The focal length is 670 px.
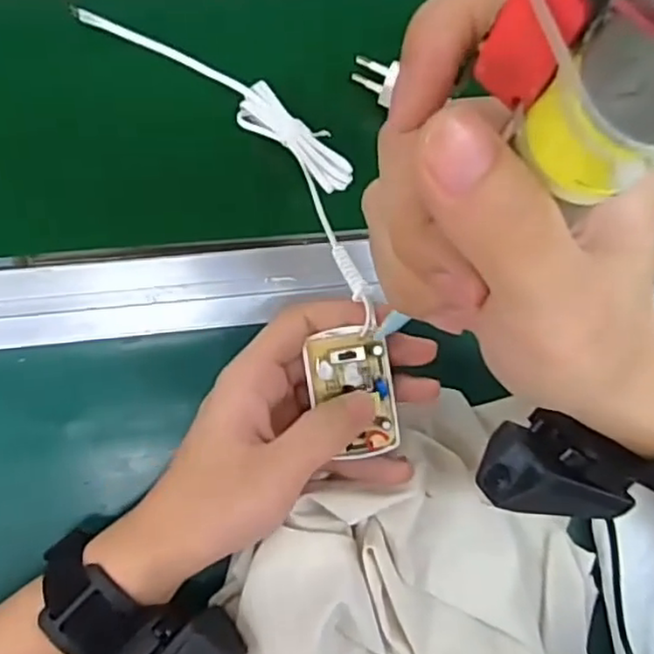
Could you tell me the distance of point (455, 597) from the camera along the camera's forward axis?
328mm

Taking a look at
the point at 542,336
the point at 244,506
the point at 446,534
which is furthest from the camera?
the point at 446,534

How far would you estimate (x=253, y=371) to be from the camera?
290 millimetres

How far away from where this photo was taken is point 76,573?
27.7 cm

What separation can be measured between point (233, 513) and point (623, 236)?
0.592ft

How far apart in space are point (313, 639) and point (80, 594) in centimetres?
10.5

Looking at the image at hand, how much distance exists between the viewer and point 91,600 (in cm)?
27.1

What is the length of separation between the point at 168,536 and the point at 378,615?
10.8 cm

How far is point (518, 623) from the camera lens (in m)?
0.326

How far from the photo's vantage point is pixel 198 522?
0.275 metres

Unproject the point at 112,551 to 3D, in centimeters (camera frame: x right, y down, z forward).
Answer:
(-9.4, 9.9, 28.3)

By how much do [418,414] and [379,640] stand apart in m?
0.112

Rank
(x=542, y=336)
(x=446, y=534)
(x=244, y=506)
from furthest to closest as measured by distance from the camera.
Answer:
(x=446, y=534) → (x=244, y=506) → (x=542, y=336)

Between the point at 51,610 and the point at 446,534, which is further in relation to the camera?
the point at 446,534

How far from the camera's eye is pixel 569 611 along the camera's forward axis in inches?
13.70

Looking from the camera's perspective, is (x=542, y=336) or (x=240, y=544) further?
(x=240, y=544)

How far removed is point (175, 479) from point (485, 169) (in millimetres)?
206

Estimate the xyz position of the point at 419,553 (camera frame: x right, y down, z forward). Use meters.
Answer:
(0.046, 0.114, 0.332)

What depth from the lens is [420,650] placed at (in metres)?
0.317

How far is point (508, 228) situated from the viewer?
14.0 cm

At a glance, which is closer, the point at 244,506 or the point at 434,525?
the point at 244,506

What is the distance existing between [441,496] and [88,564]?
170mm

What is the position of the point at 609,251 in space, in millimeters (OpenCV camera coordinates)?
(68, -18, 165)
